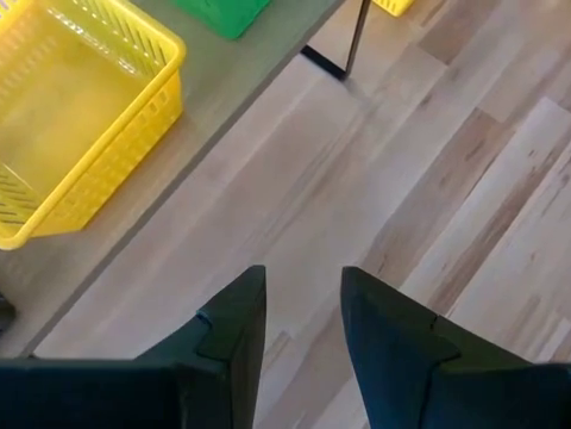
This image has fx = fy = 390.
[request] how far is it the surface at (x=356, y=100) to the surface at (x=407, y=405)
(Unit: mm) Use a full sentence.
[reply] Going straight from the surface at (x=356, y=100) to the surface at (x=407, y=405) covers 346 mm.
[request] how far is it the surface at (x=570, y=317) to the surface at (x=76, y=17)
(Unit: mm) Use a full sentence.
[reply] Going straight from the surface at (x=570, y=317) to the surface at (x=76, y=17) covers 434 mm.
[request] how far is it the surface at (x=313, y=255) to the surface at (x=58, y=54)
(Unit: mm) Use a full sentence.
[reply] Going straight from the surface at (x=313, y=255) to the surface at (x=58, y=54) covers 241 mm.
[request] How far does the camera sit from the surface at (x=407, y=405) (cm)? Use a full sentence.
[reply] The distance between the lens and the surface at (x=407, y=405) is 6.8 cm.
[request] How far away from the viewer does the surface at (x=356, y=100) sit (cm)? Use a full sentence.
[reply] The surface at (x=356, y=100) is at a depth of 37.8 cm.
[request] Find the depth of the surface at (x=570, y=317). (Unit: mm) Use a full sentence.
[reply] The camera sees the surface at (x=570, y=317) at a depth of 334 mm.
